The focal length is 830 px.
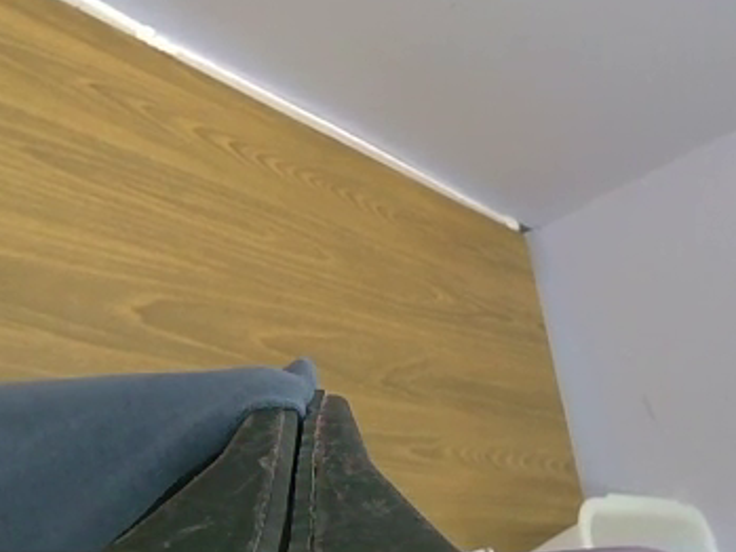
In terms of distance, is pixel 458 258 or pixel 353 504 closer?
pixel 353 504

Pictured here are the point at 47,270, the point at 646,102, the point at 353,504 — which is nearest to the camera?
the point at 353,504

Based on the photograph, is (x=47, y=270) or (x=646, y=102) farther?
(x=646, y=102)

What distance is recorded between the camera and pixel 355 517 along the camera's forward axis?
86 millimetres

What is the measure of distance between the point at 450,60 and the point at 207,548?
716 mm

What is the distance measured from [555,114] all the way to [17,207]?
0.545 metres

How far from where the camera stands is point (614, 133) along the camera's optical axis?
0.890 m

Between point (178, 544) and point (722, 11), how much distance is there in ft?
2.576

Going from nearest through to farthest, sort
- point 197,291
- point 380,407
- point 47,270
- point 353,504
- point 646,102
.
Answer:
point 353,504 → point 47,270 → point 197,291 → point 380,407 → point 646,102

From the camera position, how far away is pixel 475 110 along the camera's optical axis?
2.704 feet

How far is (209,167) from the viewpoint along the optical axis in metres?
0.653

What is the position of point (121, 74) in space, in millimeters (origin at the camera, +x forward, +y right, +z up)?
(622, -186, 151)

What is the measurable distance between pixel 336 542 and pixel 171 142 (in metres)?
0.588

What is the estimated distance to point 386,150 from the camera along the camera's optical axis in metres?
0.859

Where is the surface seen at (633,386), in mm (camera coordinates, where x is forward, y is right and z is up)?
(923, 295, -124)

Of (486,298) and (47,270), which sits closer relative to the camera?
(47,270)

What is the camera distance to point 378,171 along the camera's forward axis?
837 mm

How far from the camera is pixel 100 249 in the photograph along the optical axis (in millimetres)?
539

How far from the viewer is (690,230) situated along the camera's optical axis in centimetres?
92.2

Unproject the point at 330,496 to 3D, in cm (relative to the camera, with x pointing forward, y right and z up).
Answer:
(9.2, -0.4, -2.5)

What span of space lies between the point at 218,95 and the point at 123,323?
24.8 centimetres

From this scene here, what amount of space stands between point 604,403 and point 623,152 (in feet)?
0.923

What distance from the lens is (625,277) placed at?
0.964 meters
